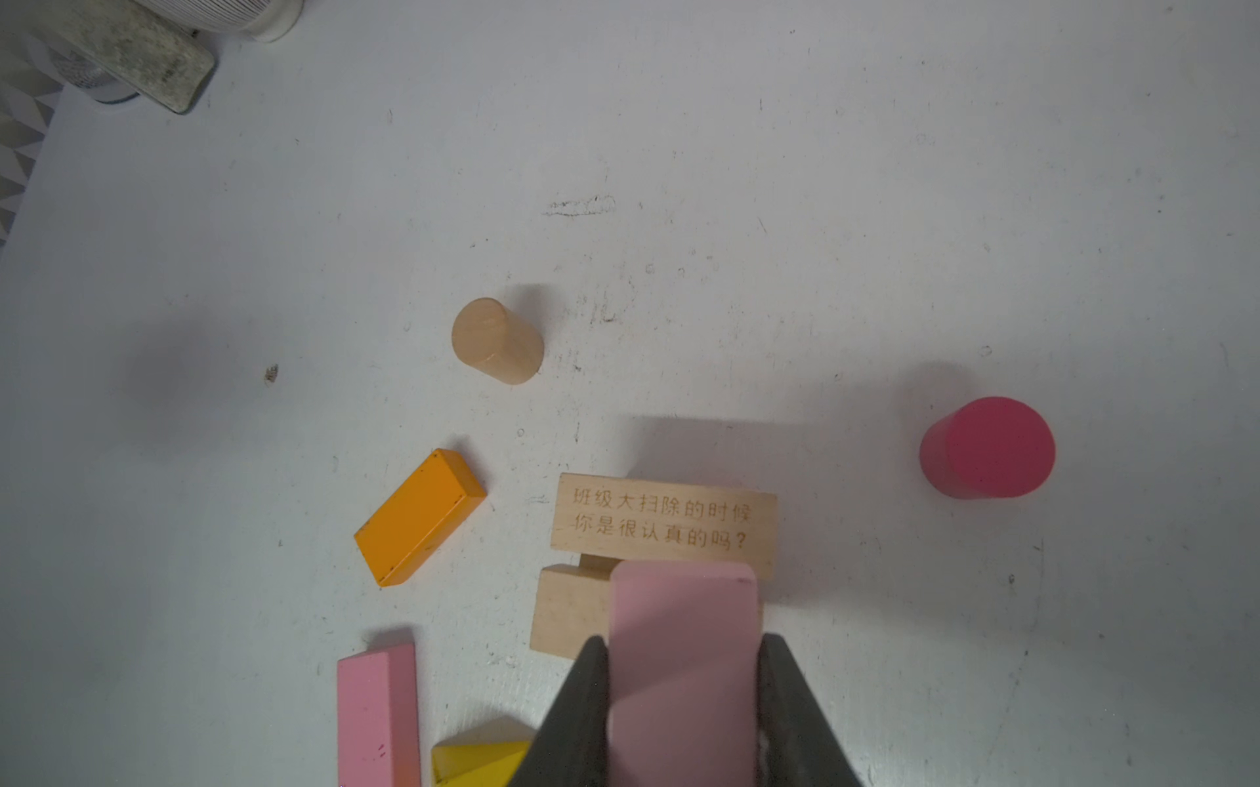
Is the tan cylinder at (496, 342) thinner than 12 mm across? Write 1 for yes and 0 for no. 0
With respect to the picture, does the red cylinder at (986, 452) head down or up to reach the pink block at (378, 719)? down
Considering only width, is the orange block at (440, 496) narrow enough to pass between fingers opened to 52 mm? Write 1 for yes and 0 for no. 1
